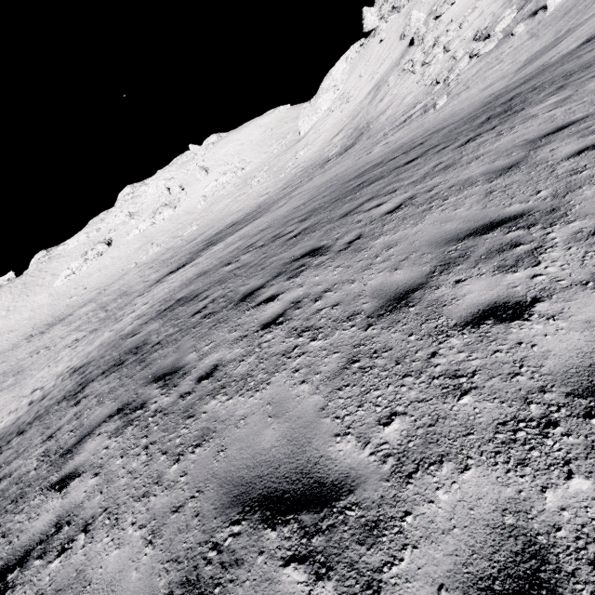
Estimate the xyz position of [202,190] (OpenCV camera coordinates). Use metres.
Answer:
(-18.80, -21.18, 58.69)

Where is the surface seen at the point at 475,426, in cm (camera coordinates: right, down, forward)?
(120, 87, 200)

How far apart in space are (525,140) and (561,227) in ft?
15.0

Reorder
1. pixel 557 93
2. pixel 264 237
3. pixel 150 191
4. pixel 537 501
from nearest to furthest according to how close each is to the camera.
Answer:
1. pixel 537 501
2. pixel 557 93
3. pixel 264 237
4. pixel 150 191

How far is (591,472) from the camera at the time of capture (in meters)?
1.54

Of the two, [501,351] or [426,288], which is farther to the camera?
[426,288]

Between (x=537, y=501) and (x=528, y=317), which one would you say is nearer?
(x=537, y=501)

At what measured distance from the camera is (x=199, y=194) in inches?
2290

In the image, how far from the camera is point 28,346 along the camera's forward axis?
128ft

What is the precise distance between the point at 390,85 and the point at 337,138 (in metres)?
7.59

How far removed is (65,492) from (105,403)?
2.33 meters

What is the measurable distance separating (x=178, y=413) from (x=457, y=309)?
12.4ft

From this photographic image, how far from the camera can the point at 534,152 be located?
5.67 meters

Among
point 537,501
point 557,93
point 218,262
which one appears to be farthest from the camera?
point 218,262

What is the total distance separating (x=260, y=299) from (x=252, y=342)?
1.63 meters

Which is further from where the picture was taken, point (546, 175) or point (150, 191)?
point (150, 191)

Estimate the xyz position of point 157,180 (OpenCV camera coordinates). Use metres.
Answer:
(-33.25, -27.72, 70.69)

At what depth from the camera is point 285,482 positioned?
7.64 ft

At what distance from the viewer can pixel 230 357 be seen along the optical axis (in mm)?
4770

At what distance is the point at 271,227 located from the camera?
49.2ft

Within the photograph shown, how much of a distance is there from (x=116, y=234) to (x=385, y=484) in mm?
74139

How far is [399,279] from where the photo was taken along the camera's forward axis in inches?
163

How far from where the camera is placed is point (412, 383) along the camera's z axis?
8.35 ft
